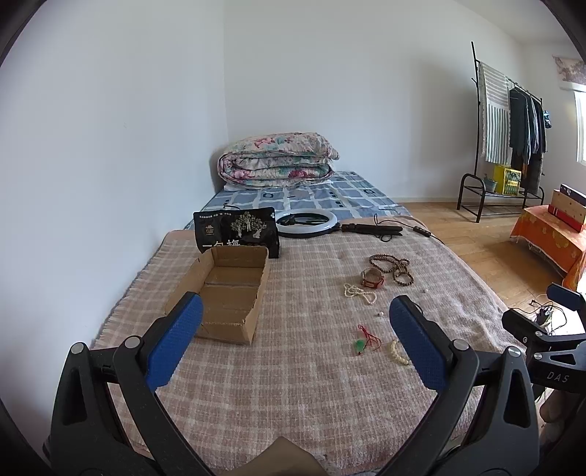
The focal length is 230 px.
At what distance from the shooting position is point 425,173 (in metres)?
1.867

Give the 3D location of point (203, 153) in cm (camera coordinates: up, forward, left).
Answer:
(43.7, 115.2, 51.3)

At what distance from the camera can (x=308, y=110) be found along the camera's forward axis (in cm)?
162.4

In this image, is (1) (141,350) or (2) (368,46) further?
(2) (368,46)

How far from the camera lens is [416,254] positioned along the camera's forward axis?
595 millimetres

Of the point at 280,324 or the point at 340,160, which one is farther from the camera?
the point at 340,160

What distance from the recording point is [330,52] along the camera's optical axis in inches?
55.21

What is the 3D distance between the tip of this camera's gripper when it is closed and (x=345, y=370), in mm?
272

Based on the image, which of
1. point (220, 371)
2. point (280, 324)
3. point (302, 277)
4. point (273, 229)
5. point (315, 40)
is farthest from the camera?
point (315, 40)

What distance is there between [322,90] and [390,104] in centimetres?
61.0

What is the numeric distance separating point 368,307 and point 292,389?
0.764 feet

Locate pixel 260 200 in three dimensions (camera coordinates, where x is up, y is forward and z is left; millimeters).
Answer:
(156, 1152, 170)

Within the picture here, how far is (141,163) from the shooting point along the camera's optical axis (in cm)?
58.8

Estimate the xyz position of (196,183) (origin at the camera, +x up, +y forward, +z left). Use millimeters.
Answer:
(245, 1075, 501)

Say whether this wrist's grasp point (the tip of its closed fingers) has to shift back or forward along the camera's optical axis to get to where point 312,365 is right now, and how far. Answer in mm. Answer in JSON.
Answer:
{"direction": "forward", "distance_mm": 190}

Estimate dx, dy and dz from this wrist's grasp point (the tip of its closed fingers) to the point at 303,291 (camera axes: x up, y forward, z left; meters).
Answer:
(-0.102, 0.365, -0.023)

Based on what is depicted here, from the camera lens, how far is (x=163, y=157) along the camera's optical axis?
72.3 centimetres

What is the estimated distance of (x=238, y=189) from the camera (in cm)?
136.1

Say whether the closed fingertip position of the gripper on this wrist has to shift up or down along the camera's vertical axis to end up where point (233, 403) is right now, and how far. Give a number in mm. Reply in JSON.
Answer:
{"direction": "down", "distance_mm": 226}

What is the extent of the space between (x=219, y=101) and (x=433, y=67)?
1957 mm

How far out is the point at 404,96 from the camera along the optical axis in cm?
155.7

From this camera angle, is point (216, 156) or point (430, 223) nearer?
point (216, 156)

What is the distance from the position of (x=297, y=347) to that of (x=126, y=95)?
2.590 feet

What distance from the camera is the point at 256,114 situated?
5.299ft

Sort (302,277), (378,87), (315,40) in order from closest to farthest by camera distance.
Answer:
(302,277), (315,40), (378,87)

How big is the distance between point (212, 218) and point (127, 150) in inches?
13.70

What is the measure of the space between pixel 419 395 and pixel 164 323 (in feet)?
1.189
